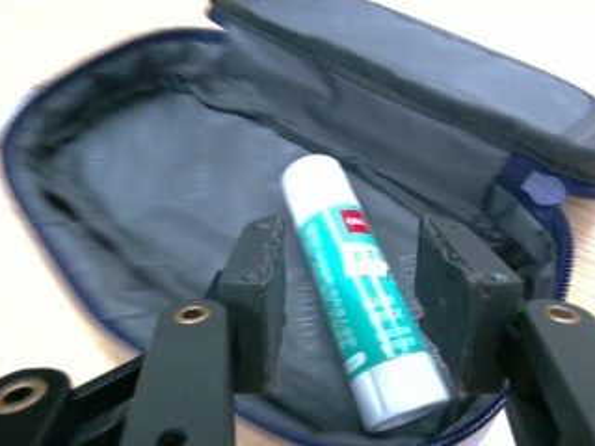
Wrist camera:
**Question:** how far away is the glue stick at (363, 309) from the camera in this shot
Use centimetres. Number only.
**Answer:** 11.0

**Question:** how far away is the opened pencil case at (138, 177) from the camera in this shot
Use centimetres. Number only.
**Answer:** 18.9

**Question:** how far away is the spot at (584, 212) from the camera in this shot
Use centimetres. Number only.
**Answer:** 16.6

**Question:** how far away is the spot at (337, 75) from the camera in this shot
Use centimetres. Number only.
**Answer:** 17.0

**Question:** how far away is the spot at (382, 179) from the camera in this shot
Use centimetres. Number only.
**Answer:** 17.4

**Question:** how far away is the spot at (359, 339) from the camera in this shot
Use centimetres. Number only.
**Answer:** 11.6

